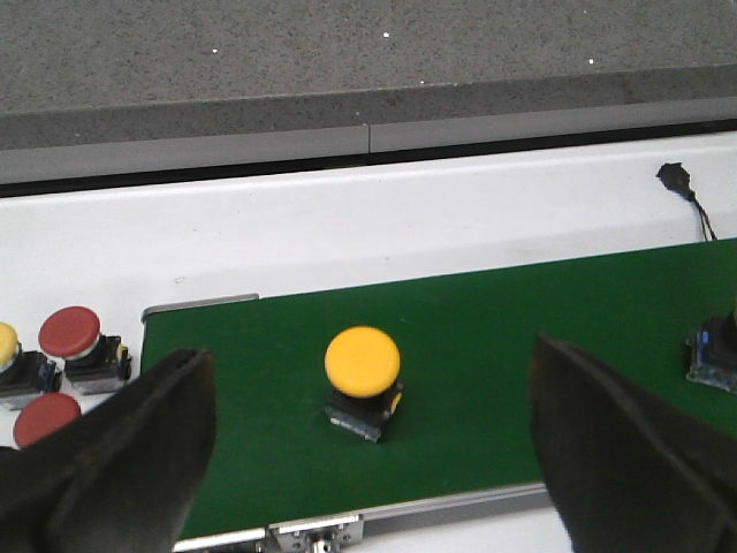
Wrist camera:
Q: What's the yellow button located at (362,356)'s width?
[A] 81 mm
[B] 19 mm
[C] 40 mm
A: C
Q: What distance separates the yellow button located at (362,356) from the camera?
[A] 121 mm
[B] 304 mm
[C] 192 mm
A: B
